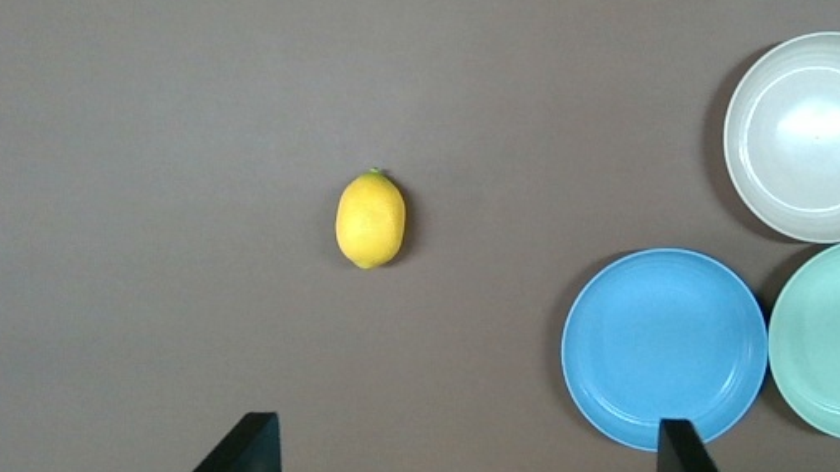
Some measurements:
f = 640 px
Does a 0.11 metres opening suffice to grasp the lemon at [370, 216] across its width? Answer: yes
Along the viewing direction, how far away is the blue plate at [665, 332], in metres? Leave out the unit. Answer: 0.631
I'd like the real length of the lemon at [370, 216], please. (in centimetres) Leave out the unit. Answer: 9.1
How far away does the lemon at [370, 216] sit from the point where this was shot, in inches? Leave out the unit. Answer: 22.3
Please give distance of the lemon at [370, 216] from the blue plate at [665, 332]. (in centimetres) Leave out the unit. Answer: 30.6
